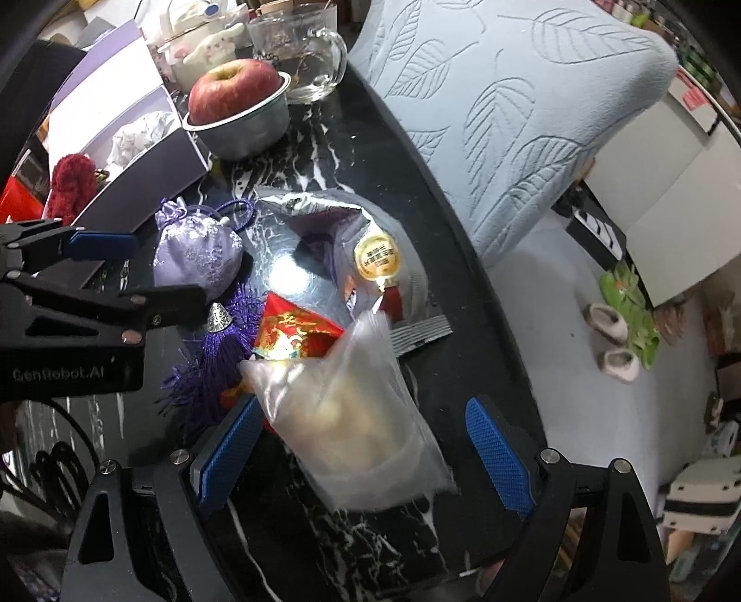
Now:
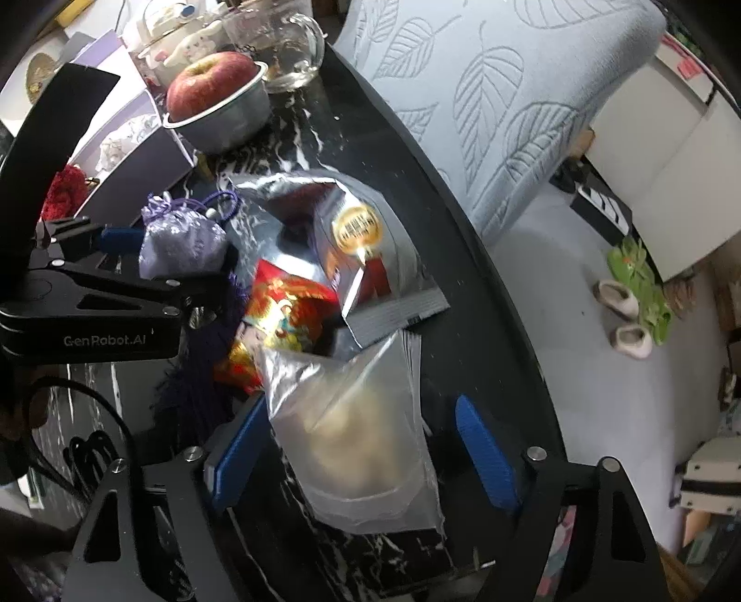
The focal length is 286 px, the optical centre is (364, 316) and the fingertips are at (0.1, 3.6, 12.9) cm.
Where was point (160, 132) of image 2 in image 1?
[179, 133]
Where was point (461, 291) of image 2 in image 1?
[463, 316]
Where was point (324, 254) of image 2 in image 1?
[343, 276]
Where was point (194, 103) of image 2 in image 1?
[218, 108]
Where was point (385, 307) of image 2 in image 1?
[397, 332]
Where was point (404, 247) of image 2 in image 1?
[418, 276]
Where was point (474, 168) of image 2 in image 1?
[479, 193]
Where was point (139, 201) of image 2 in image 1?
[150, 200]
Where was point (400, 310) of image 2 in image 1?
[409, 335]
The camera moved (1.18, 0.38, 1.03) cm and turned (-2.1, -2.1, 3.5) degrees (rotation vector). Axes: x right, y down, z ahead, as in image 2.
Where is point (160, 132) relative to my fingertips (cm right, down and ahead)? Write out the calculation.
In image 1: (179, 133)
Lens distortion: too large to triangulate
Depth ≈ 14.9 cm
Right of the camera ≈ -16.5 cm
Down from the camera ≈ -14.9 cm
From the fingertips = (right, down, depth) − fingertips = (-16.5, -14.9, 14.9) − (0.1, 3.6, 12.9) = (-16.6, -18.5, 2.0) cm
Between the fingers? no
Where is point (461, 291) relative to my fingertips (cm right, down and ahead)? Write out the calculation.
In image 1: (463, 316)
Lens distortion: too large to triangulate
Depth ≈ 14.8 cm
Right of the camera ≈ 5.2 cm
Down from the camera ≈ -1.3 cm
From the fingertips = (right, down, depth) − fingertips = (5.2, -1.3, 14.8) − (0.1, 3.6, 12.9) = (5.1, -4.9, 1.9) cm
Between the fingers? no
